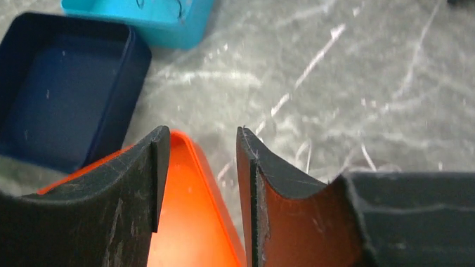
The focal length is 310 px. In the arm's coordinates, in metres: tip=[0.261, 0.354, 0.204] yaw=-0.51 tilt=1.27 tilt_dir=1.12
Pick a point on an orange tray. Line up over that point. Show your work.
Orange tray: at (194, 240)
Going straight down, the gripper lands at: (245, 184)
Gap right in the image ≈ -0.055 m
Gap up in the image ≈ -0.056 m
Image right, in the arm's axes = (cos(yaw), sin(yaw)) = (cos(-0.51), sin(-0.51)) = (0.873, -0.488)
Image up, in the arm's axes = (-sin(yaw), cos(yaw)) = (0.488, 0.873)
Move = gap right × image right + gap up × image up = -0.055 × (0.873, -0.488) + (-0.056) × (0.488, 0.873) = (-0.075, -0.022) m
New position = tip + move = (0.261, 0.354) + (-0.075, -0.022) = (0.186, 0.332) m
Length of the move = √((-0.075)² + (-0.022)²) = 0.078 m
Lined up before moving (within 0.02 m)? 0.078 ≥ 0.02, so no
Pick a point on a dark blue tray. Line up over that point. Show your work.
Dark blue tray: at (48, 115)
Going straight down, the gripper lands at: (245, 184)
Gap right in the image ≈ -0.260 m
Gap up in the image ≈ 0.093 m
Image right, in the arm's axes = (cos(yaw), sin(yaw)) = (cos(-0.51), sin(-0.51)) = (0.873, -0.488)
Image up, in the arm's axes = (-sin(yaw), cos(yaw)) = (0.488, 0.873)
Move = gap right × image right + gap up × image up = -0.260 × (0.873, -0.488) + 0.093 × (0.488, 0.873) = (-0.182, 0.208) m
New position = tip + move = (0.261, 0.354) + (-0.182, 0.208) = (0.079, 0.562) m
Length of the move = √((-0.182)² + 0.208²) = 0.276 m
Lined up before moving (within 0.02 m)? 0.276 ≥ 0.02, so no
